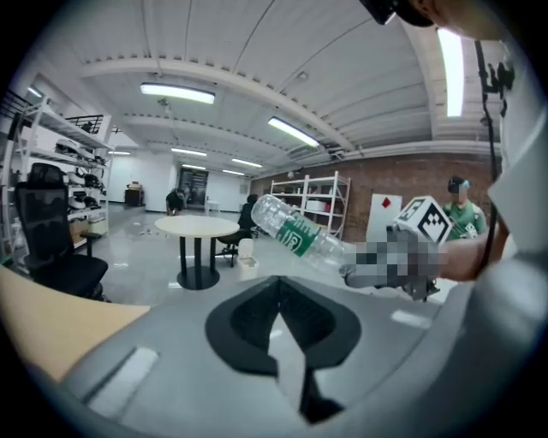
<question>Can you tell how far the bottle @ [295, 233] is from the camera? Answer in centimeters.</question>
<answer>18.0 centimeters</answer>
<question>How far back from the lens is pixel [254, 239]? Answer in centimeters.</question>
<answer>323.7 centimeters</answer>
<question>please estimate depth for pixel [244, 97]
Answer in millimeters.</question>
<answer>1685 millimeters</answer>
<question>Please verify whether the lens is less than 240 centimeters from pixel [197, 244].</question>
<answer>yes</answer>
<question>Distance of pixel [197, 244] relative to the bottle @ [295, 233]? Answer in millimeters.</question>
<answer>1264 millimeters</answer>
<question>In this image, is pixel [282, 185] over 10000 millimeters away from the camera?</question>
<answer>no</answer>
